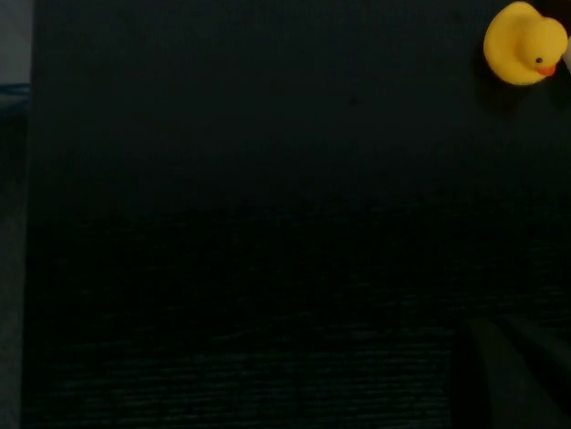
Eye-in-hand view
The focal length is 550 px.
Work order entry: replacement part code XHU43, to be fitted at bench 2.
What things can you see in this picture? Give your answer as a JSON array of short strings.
["yellow rubber duck", "dark tabletop", "part of a pale object at the right edge", "dark grey shape in the bottom right corner", "blue strip at the left edge"]
Tell me how far into the scene the spot at (354, 408) sits, measured from the camera. Use a full sentence.
From the lens, the spot at (354, 408) is about 33.6 centimetres away.
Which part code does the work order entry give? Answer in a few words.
XHU43
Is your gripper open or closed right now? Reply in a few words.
Can't tell from this view
Say the depth of the spot at (269, 63). Use a full sentence.
The range from the camera to the spot at (269, 63) is 39.2 centimetres.
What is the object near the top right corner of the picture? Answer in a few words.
A yellow rubber duck
Find the distance between the yellow duck at (522, 32) and the camera. Use a full sentence.
Measured from the camera, the yellow duck at (522, 32) is 37.6 centimetres away.
